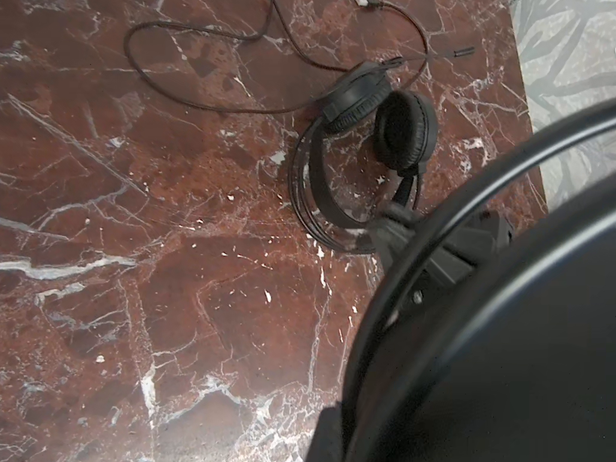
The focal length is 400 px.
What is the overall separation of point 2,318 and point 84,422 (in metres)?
0.108

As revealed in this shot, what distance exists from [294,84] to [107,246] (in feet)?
0.941

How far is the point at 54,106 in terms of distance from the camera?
0.411m

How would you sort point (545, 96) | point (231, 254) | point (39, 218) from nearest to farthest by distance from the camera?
1. point (39, 218)
2. point (231, 254)
3. point (545, 96)

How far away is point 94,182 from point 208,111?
5.41 inches

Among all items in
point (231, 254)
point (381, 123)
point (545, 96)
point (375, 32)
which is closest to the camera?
point (231, 254)

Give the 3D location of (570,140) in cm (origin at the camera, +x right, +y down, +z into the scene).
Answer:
(5.1, -1.6, 7.2)

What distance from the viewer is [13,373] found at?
1.230 ft

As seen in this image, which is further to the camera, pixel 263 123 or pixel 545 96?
pixel 545 96

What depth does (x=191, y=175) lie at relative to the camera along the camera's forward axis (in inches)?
18.05

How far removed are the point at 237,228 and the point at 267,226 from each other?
0.117ft

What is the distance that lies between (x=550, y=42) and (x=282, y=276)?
0.746 meters

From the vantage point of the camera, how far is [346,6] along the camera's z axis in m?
0.589

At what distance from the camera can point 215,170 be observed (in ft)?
1.541

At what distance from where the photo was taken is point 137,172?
435 millimetres

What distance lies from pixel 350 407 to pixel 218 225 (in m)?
0.392

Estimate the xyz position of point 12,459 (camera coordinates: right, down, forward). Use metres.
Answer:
(-0.235, 0.171, 0.369)

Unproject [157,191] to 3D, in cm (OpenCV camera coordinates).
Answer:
(-15.4, -4.0, 44.0)

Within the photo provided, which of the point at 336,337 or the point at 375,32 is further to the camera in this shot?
the point at 375,32

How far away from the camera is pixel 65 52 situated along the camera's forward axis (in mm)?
421

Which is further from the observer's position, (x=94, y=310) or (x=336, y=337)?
(x=336, y=337)

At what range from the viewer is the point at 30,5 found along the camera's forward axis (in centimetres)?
41.3

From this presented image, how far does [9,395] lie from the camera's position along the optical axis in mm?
372
